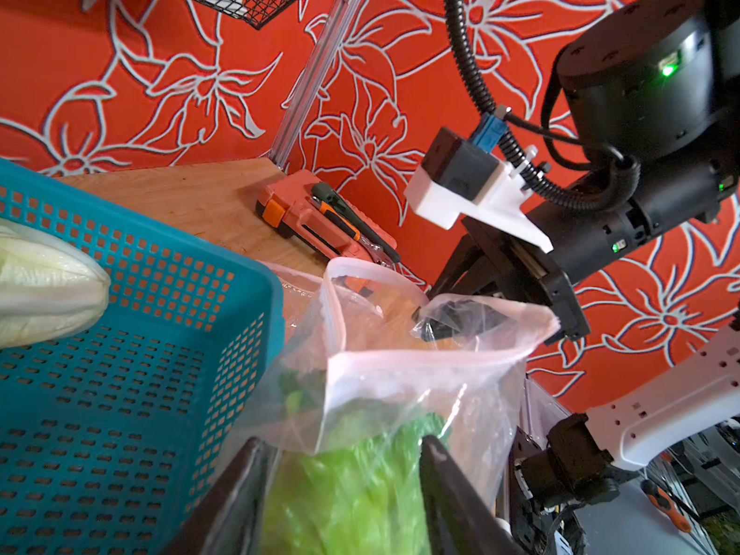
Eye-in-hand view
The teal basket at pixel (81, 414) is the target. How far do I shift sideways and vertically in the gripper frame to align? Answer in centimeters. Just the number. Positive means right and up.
[-21.3, -12.6]

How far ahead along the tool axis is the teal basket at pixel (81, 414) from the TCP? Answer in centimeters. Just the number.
11.9

